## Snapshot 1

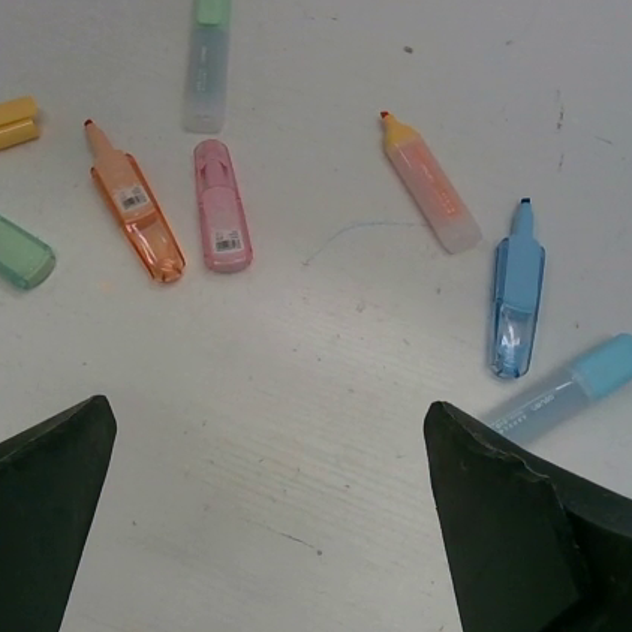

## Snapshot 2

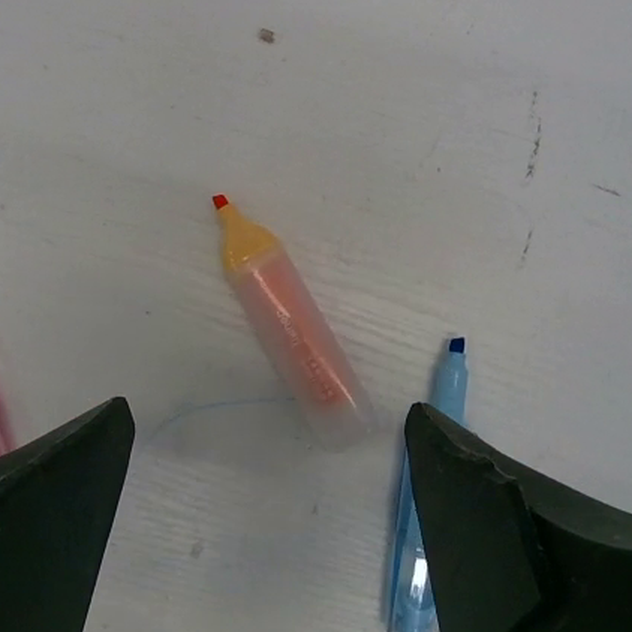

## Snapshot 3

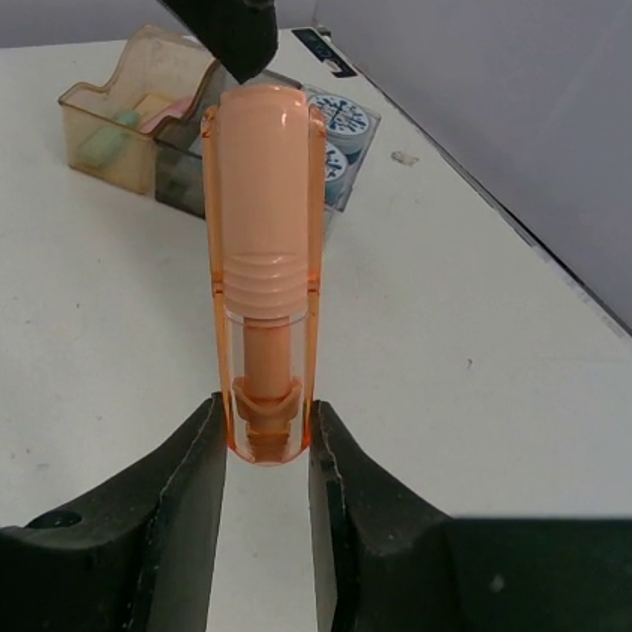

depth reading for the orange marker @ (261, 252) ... 12.6 cm.
